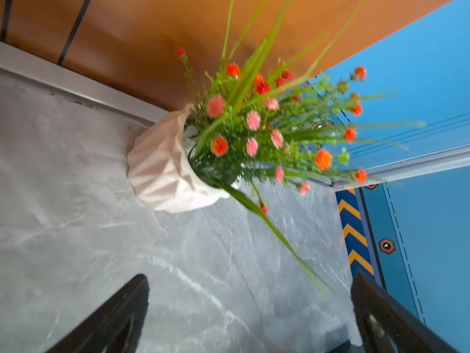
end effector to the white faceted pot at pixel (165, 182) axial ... 3.5 inches
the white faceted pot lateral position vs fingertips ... left 2.8 inches
